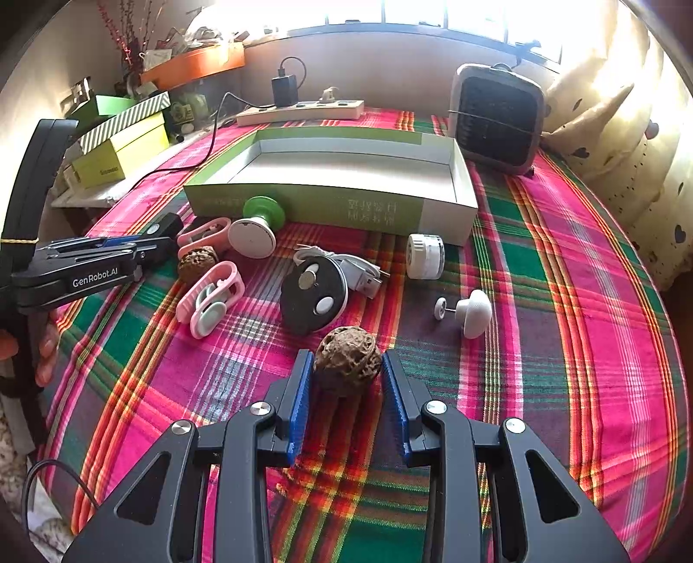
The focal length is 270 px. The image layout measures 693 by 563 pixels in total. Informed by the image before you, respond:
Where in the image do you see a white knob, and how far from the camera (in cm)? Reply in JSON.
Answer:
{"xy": [470, 312], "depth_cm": 12.2}

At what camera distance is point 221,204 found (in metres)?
0.200

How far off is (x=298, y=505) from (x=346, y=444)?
1.43 inches

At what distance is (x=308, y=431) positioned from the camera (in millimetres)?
108

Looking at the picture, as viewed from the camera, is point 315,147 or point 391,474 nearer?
point 391,474

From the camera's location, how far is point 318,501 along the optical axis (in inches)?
3.41

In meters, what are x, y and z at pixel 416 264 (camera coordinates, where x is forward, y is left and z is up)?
(0.145, -0.040, 0.015)

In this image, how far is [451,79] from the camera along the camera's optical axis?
41.0cm

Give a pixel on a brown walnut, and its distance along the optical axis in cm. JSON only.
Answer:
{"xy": [348, 360], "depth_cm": 10.3}

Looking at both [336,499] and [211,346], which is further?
[211,346]

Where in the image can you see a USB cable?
(360, 271)

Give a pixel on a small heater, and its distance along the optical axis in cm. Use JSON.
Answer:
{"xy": [496, 117], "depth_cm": 21.9}

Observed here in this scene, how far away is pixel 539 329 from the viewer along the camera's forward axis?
134 millimetres

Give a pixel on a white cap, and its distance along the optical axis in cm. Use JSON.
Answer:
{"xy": [425, 256], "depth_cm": 14.2}

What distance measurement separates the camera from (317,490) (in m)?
0.090

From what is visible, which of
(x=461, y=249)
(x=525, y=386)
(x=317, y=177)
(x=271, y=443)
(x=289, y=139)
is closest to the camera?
(x=271, y=443)

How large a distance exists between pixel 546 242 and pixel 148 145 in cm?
66.8

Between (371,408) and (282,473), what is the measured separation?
0.167 feet

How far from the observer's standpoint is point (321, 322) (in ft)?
0.408

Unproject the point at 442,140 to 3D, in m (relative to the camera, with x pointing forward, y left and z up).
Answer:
(0.241, -0.106, 0.162)

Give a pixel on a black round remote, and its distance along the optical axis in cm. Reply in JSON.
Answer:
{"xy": [314, 295], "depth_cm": 13.4}

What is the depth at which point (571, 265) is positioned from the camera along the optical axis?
0.167 metres

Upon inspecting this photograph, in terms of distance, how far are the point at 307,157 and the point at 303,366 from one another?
25.7 centimetres
